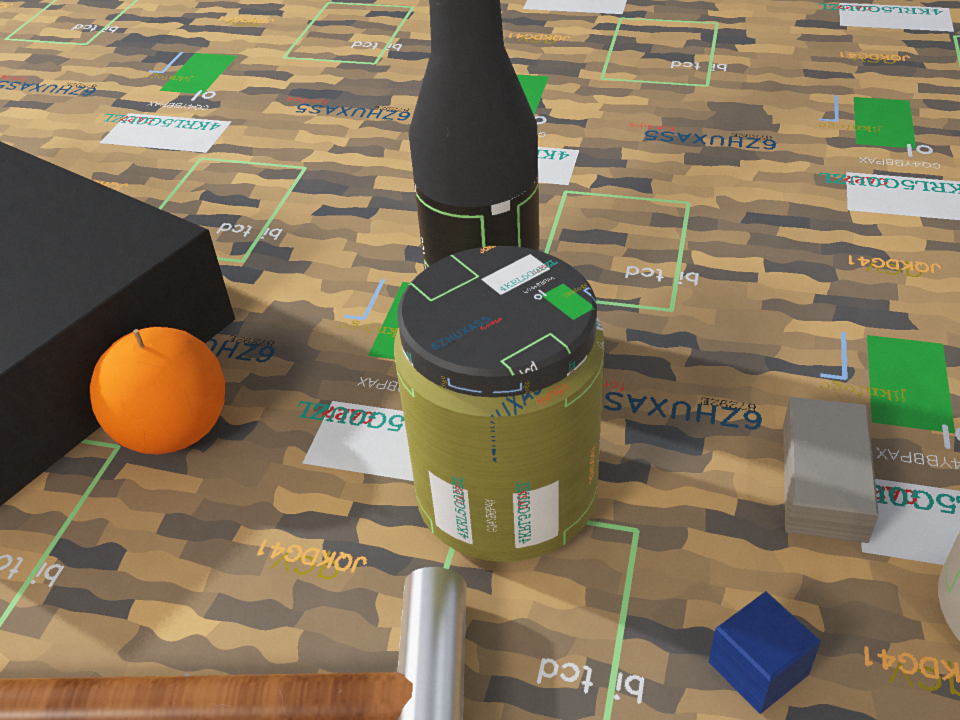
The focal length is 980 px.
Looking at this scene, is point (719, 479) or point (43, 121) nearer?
point (719, 479)

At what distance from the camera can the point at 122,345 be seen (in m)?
0.479

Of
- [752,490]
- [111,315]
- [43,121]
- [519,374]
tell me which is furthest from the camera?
[43,121]

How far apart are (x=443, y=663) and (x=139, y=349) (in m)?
0.215

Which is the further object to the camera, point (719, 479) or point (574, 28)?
point (574, 28)

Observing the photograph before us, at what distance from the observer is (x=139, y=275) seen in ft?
1.662

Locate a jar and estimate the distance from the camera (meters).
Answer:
(502,400), 0.374 meters

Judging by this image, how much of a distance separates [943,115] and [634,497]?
424mm

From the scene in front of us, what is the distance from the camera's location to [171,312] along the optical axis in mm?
533

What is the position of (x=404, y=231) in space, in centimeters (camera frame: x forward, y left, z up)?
(63.5, 4.9, 8.3)

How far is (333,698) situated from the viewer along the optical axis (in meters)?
0.374

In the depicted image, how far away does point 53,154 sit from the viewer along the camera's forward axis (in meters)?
0.730

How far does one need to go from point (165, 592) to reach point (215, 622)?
1.21 inches

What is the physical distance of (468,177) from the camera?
43.9cm

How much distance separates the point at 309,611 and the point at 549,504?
0.117 m

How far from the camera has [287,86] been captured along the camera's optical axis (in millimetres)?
788

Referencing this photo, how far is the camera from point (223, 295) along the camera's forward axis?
56.3 centimetres

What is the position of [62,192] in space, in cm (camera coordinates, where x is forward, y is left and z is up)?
(56.8, 24.1, 9.7)
